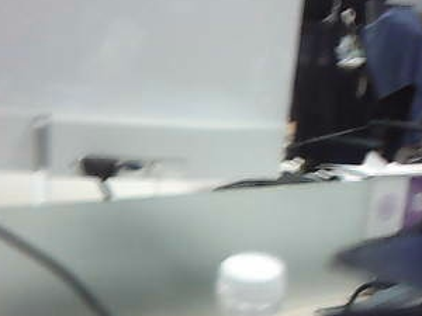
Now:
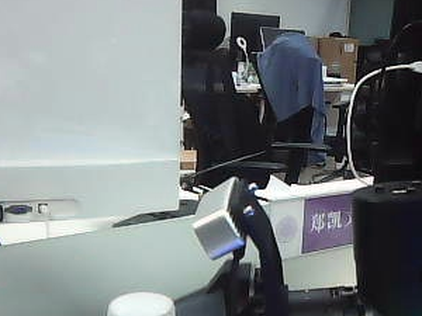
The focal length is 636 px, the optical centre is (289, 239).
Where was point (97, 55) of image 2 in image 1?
[215, 19]
